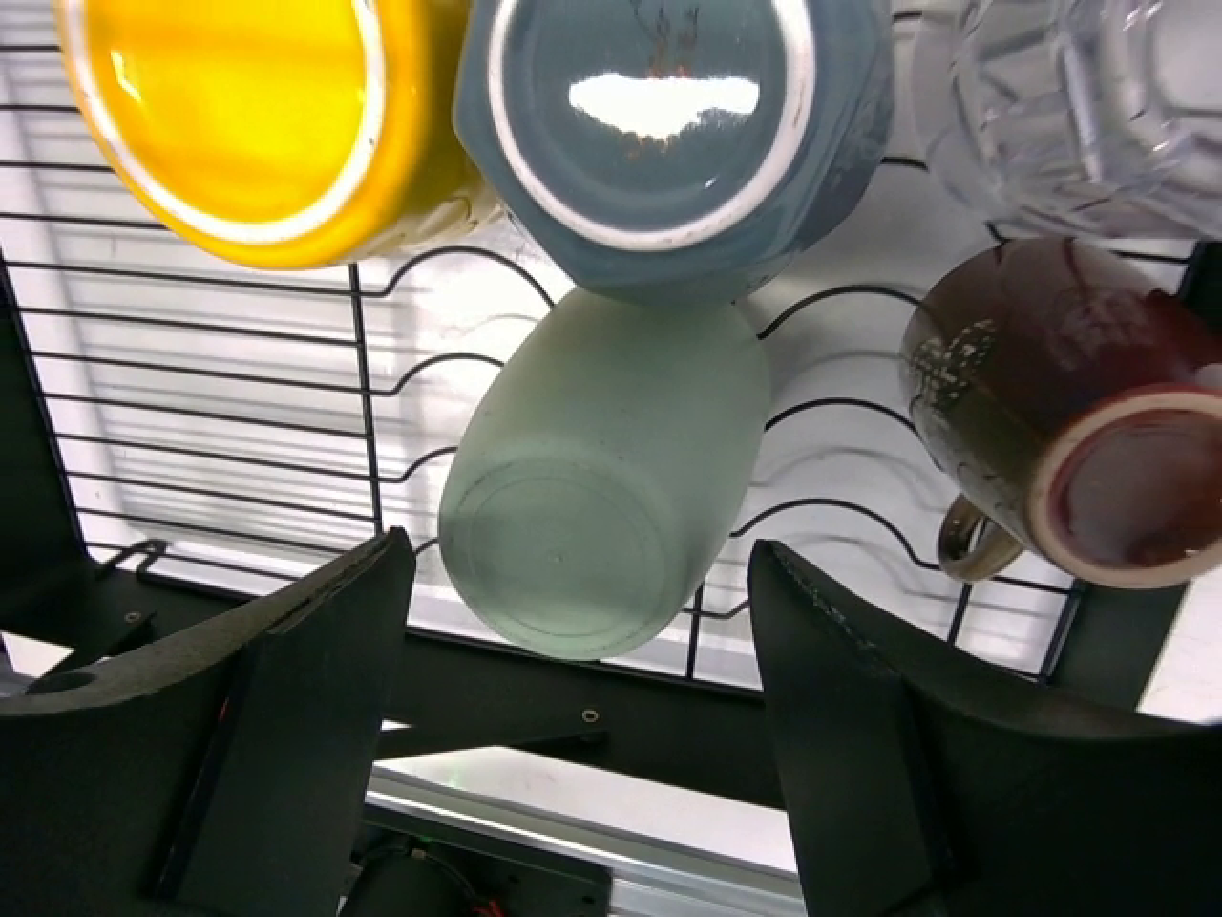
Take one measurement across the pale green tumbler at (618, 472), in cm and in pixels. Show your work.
True span: about 6.4 cm
Opposite edges: (474, 415), (734, 519)
Span in pixels = sqrt((734 - 474)^2 + (519 - 415)^2) = 280 px
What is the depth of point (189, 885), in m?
0.074
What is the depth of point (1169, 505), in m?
0.139
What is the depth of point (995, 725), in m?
0.061
